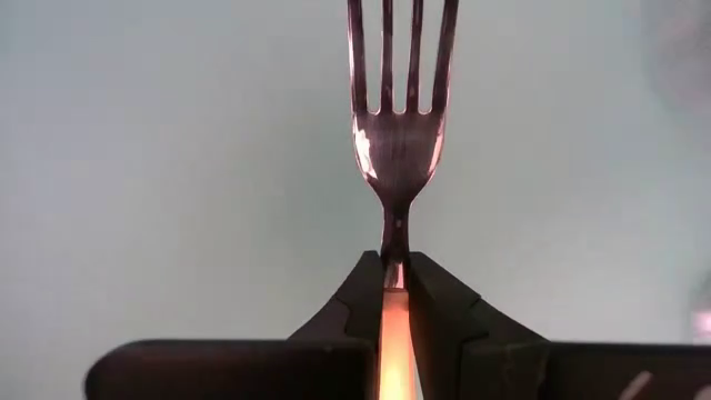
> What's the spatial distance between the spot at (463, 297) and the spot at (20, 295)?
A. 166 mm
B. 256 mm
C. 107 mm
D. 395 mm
A
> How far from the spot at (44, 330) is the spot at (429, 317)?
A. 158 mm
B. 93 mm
A
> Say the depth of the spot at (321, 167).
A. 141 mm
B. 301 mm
A
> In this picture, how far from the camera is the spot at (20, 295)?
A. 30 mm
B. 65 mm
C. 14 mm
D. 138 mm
D
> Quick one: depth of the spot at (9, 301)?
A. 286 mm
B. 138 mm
B
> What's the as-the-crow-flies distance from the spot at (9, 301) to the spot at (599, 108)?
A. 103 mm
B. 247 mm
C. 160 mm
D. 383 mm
B
